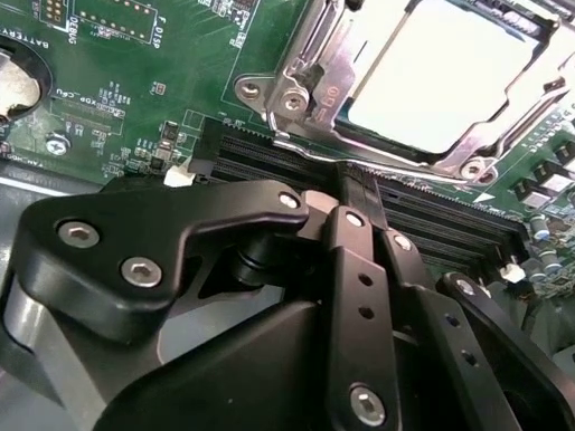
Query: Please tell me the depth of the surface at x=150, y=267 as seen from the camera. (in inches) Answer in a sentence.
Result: The camera is 3.0 inches from the surface at x=150, y=267.
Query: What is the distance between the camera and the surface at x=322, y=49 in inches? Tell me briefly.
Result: Maybe 4.6 inches.
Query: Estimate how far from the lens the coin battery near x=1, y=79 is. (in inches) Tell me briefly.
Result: About 5.0 inches from the camera.
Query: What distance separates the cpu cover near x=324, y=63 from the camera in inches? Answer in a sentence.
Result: I'd estimate 4.7 inches.
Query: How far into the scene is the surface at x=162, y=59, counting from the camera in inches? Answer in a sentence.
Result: I'd say 5.0 inches.
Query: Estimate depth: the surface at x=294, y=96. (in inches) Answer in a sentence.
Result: The camera is 5.0 inches from the surface at x=294, y=96.
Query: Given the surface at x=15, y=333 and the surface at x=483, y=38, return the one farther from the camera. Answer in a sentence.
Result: The surface at x=483, y=38 is the more distant one.
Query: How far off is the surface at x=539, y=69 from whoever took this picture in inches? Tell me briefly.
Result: Close to 4.7 inches.
